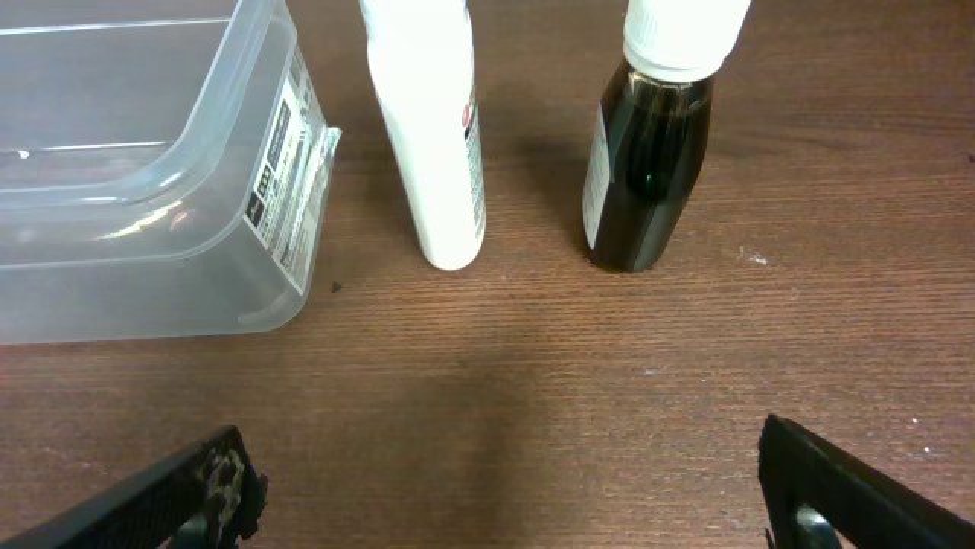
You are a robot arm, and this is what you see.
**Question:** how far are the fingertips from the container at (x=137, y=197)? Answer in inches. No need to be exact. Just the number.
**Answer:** 4

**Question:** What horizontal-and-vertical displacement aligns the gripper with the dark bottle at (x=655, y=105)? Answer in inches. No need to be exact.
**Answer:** right 2, then up 2

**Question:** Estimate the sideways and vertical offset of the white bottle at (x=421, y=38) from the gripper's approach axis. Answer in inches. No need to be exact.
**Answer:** left 1, then up 3

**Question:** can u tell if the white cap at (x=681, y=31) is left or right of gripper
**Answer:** right

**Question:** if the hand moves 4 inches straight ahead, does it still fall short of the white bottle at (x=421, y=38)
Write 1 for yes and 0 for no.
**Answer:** 0

